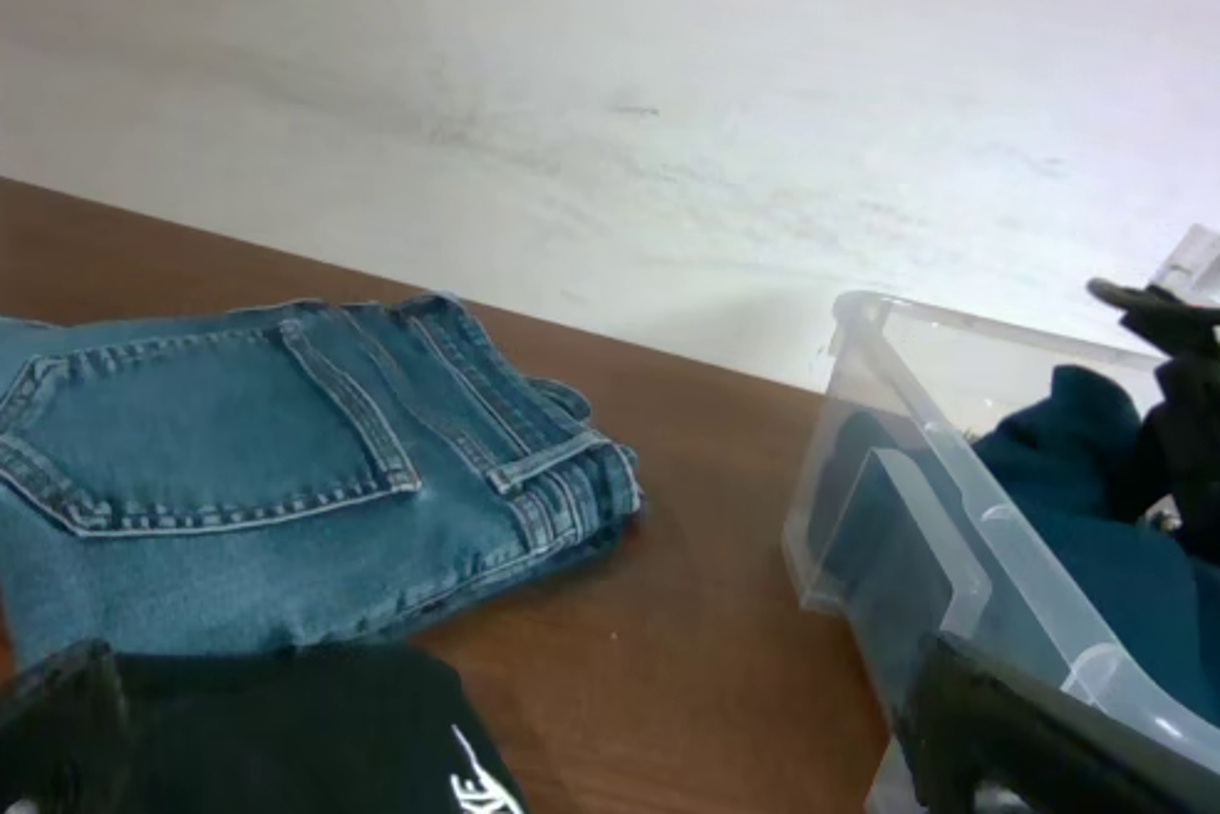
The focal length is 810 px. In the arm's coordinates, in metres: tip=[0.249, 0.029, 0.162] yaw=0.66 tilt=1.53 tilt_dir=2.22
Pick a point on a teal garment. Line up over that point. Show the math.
Teal garment: at (1062, 470)
Spot straight below the gripper: below the image
Offset right in the image: about 0.238 m
Offset up in the image: about 0.204 m
Image right, in the arm's axes = (cos(yaw), sin(yaw)) = (cos(0.66), sin(0.66)) = (0.790, 0.613)
Image up, in the arm's axes = (-sin(yaw), cos(yaw)) = (-0.613, 0.790)
Move = offset right * image right + offset up * image up = 0.238 * (0.790, 0.613) + 0.204 * (-0.613, 0.790) = (0.063, 0.307) m
Target = tip + move = (0.249, 0.029) + (0.063, 0.307) = (0.312, 0.336) m
Length of the move = sqrt(0.063^2 + 0.307^2) = 0.313 m
Lined up before moving (within 0.02 m)? 0.313 >= 0.02, so no
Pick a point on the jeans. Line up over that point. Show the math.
Jeans: at (254, 480)
Spot straight below the gripper: below the image
Offset right in the image: about -0.080 m
Offset up in the image: about 0.189 m
Image right, in the arm's axes = (cos(yaw), sin(yaw)) = (cos(0.66), sin(0.66)) = (0.790, 0.613)
Image up, in the arm's axes = (-sin(yaw), cos(yaw)) = (-0.613, 0.790)
Move = offset right * image right + offset up * image up = -0.080 * (0.790, 0.613) + 0.189 * (-0.613, 0.790) = (-0.179, 0.100) m
Target = tip + move = (0.249, 0.029) + (-0.179, 0.100) = (0.070, 0.129) m
Length of the move = sqrt((-0.179)^2 + 0.100^2) = 0.205 m
Lined up before moving (within 0.02 m)? 0.205 >= 0.02, so no
